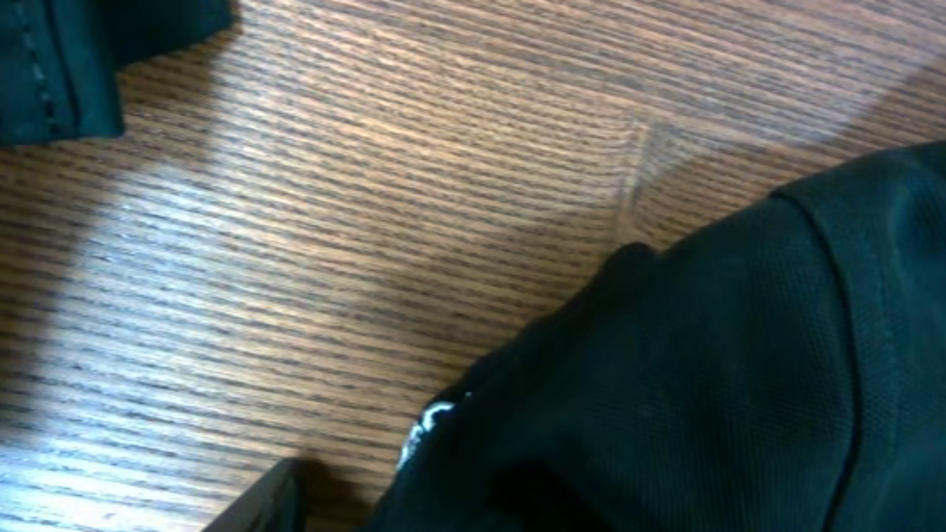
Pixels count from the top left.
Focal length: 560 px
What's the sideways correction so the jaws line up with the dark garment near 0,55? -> left by 48 mm
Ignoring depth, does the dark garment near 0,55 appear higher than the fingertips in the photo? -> yes
